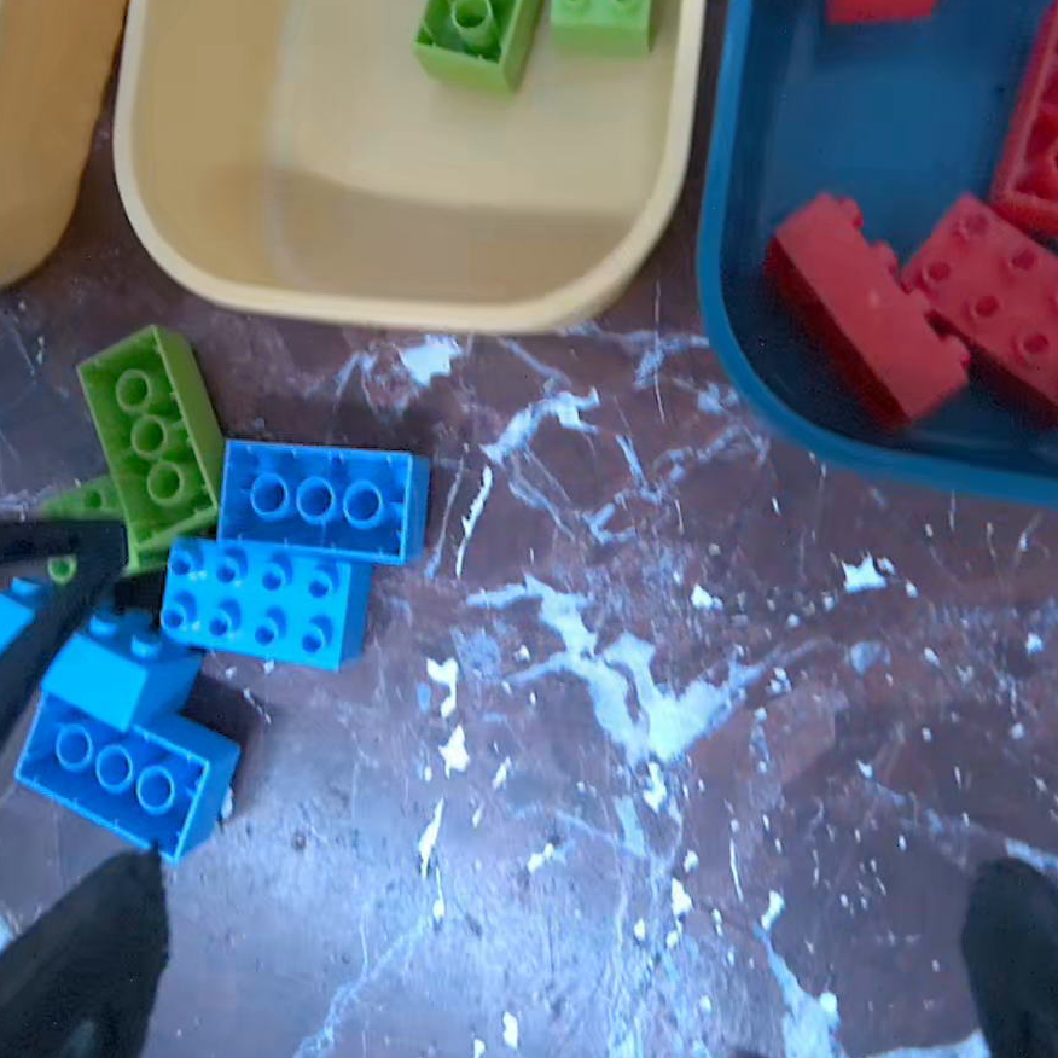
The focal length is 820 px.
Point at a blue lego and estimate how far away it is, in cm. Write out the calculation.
Pixel: (321, 499)
Edge pixels: (224, 493), (426, 511)
Size in pixels = sqrt((426 - 224)^2 + (511 - 493)^2) = 203 px
Real size: about 6.9 cm
Distance from the camera = focal length * real size / size in pixels = 820 * 6.9 / 203 = 27.9 cm
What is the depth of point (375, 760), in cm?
27.5
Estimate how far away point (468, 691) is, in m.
0.272
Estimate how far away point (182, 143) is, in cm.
25.6
